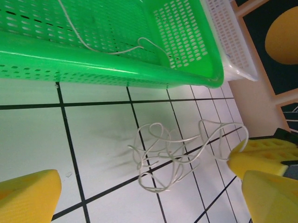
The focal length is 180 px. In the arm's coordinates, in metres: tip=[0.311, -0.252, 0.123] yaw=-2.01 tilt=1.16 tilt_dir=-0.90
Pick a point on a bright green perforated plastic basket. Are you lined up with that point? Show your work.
Bright green perforated plastic basket: at (93, 65)
Where the gripper would land if lowered vertically: (59, 193)
Gap right in the picture ≈ -0.035 m, after correcting for the viewing angle (in raw pixels, the point is right of the landing spot)
Gap up in the picture ≈ 0.063 m
Picture right, in the arm's axes = (cos(yaw), sin(yaw)) = (cos(-2.01), sin(-2.01)) = (-0.425, -0.905)
Picture up, in the arm's axes = (-sin(yaw), cos(yaw)) = (0.905, -0.425)
Move = gap right × picture right + gap up × picture up = -0.035 × (-0.425, -0.905) + 0.063 × (0.905, -0.425) = (0.072, 0.005) m
Goal = tip + move = (0.311, -0.252) + (0.072, 0.005) = (0.383, -0.247) m
Distance to move = √(0.072² + 0.005²) = 0.072 m
Lined up (within 0.02 m)? 0.072 ≥ 0.02, so no
